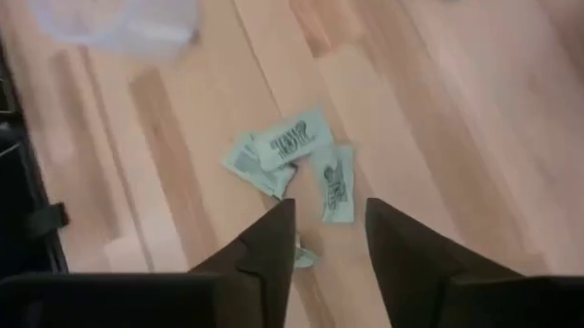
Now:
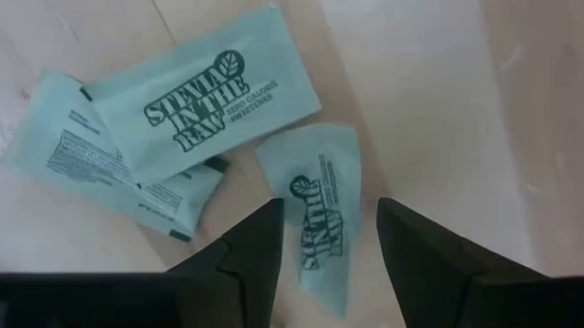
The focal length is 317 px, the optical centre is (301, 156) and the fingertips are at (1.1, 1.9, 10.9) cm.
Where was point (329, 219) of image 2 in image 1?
[339, 186]
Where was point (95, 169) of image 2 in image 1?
[249, 167]
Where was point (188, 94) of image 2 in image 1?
[285, 137]
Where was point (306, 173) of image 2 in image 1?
[331, 166]
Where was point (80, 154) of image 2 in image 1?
[245, 161]
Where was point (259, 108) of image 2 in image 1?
[311, 142]
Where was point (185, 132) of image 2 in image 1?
[282, 151]
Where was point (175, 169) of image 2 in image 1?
[277, 165]
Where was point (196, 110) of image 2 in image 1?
[287, 143]
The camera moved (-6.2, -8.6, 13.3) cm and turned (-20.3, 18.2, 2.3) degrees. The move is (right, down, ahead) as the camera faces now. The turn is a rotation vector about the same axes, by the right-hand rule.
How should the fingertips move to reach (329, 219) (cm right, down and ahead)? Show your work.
In image 1: (339, 186)
Lens distortion: small
Without the rotation = (339, 186) rotated by (20.3, -18.2, -2.3) degrees = (235, 71)
Parallax in y = 71 - 219 = -148 px
Pixels from centre = 71 - 156 = -85 px
Depth = (focal length * move down - pixels from centre * move ahead) / parallax = (317 * (-8.6) - (-85) * 13.3) / (-148) = (-2726.2 - (-1130.5)) / (-148) = -1595.7 / (-148) = 10.8 cm
Right of the camera = (x - centre x) * depth / focal length = (329 - 301) * 10.8 / 317 = 1.0 cm
Down from the camera = (y - centre y) * depth / focal length = (219 - 156) * 10.8 / 317 = 2.1 cm
Offset = (right, down, depth) - fingertips = (1.0, 2.1, 10.8) - (1.1, 1.9, 10.9) = (-0.1, 0.2, -0.1) cm
If I closed now, would that point be between the fingertips? yes
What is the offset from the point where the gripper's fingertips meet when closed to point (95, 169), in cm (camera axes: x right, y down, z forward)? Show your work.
In image 1: (249, 167)
Lens distortion: small
Without the rotation = (249, 167) rotated by (20.3, -18.2, -2.3) degrees = (126, 49)
Parallax in y = 49 - 169 = -120 px
Pixels from centre = 49 - 156 = -107 px
Depth = (focal length * move down - pixels from centre * move ahead) / parallax = (317 * (-8.6) - (-107) * 13.3) / (-120) = (-2726.2 - (-1423.1)) / (-120) = -1303.1 / (-120) = 10.9 cm
Right of the camera = (x - centre x) * depth / focal length = (95 - 301) * 10.9 / 317 = -7.1 cm
Down from the camera = (y - centre y) * depth / focal length = (169 - 156) * 10.9 / 317 = 0.4 cm
Offset = (right, down, depth) - fingertips = (-7.1, 0.4, 10.9) - (1.1, 1.9, 10.9) = (-8.2, -1.5, 0.0) cm
If I closed now, would that point be between the fingertips? no
